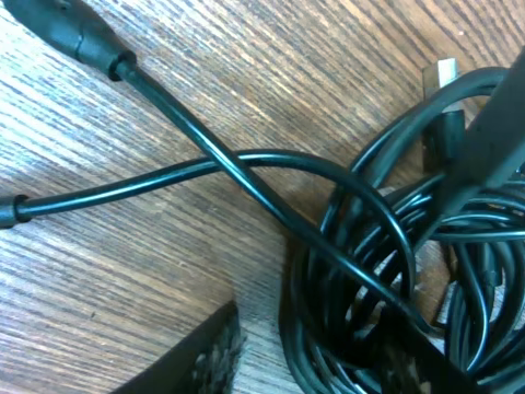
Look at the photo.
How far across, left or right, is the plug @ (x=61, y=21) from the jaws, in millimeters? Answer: 45 millimeters to the left
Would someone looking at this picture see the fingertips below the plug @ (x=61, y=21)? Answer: yes
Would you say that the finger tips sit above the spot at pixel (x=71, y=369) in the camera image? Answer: yes
